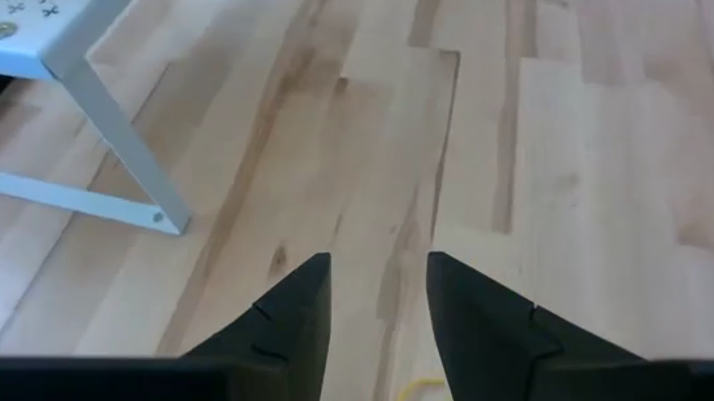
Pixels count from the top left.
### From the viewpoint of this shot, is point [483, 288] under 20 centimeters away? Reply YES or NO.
YES.

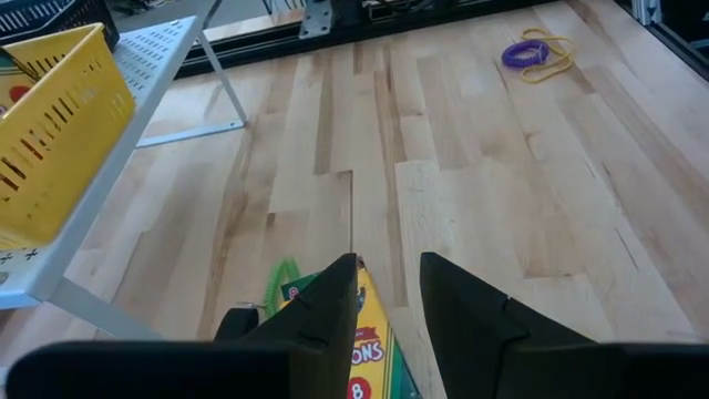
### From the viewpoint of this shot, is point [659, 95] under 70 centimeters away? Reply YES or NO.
YES.

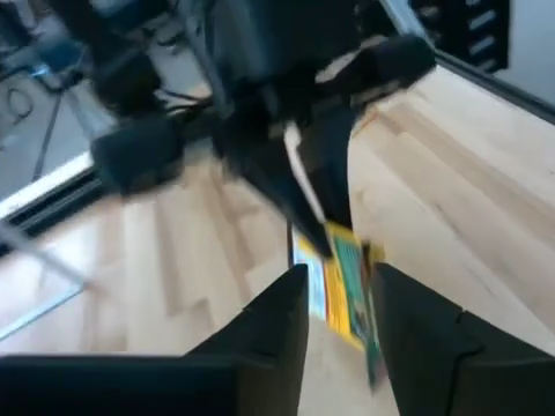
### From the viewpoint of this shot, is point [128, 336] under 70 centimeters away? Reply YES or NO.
YES.

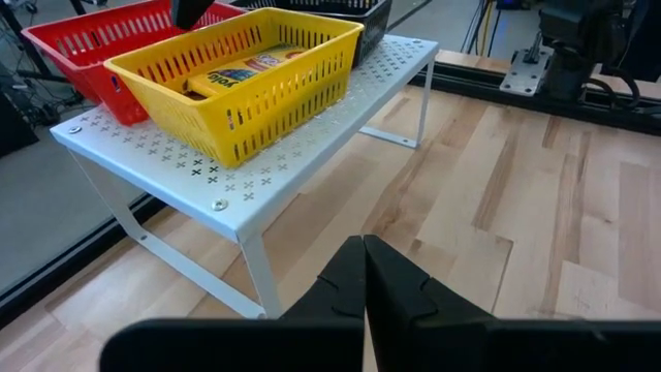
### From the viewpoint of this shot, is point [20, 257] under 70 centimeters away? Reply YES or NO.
NO.

